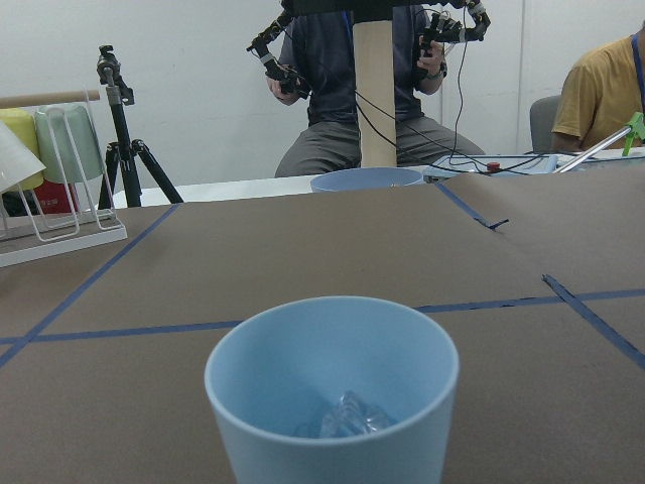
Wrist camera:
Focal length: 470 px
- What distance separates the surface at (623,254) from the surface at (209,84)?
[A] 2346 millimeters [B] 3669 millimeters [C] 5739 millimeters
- [A] 2346 millimeters
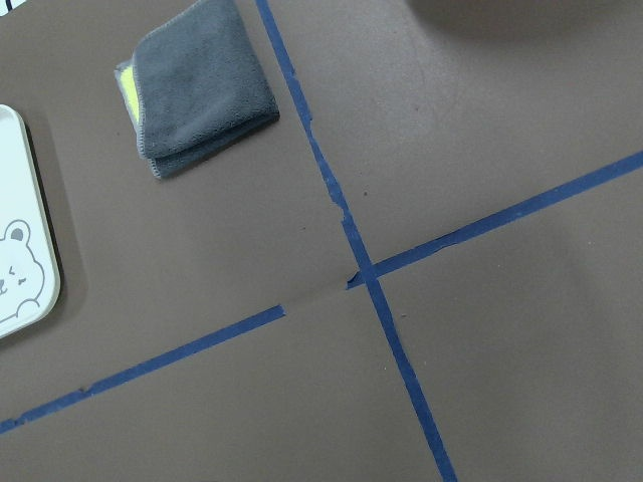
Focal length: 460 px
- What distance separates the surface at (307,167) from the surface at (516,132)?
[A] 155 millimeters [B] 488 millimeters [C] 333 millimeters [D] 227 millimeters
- [A] 155 millimeters
